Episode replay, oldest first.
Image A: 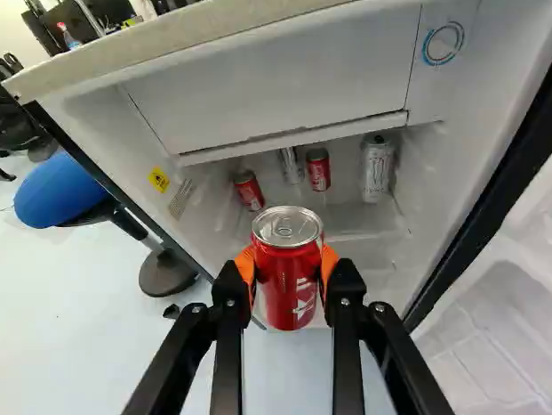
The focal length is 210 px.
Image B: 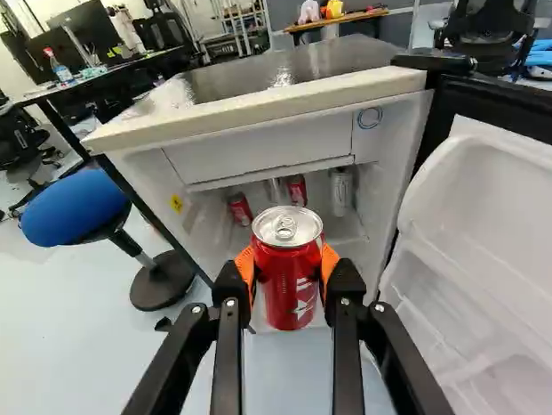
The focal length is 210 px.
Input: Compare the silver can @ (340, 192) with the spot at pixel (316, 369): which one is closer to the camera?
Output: the silver can @ (340, 192)
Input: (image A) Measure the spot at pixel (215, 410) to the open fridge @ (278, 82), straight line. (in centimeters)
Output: approximately 27.1 centimetres
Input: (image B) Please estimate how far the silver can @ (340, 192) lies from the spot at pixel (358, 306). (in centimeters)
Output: approximately 48.8 centimetres
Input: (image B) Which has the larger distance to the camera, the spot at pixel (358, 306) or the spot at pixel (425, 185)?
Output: the spot at pixel (425, 185)
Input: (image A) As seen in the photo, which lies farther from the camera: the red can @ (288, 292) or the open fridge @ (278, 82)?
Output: the open fridge
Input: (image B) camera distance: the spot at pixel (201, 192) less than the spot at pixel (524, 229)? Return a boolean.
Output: false
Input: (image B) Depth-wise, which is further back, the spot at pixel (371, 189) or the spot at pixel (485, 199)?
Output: the spot at pixel (371, 189)
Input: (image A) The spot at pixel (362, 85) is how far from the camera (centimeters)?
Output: approximately 24.1 centimetres
